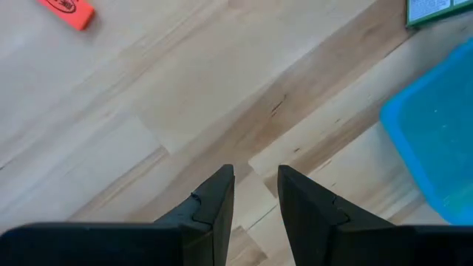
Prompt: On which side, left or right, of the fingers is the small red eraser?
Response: Left.

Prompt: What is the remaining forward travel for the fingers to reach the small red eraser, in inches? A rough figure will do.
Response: 4 inches.

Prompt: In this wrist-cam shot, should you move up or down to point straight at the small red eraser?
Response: Up.

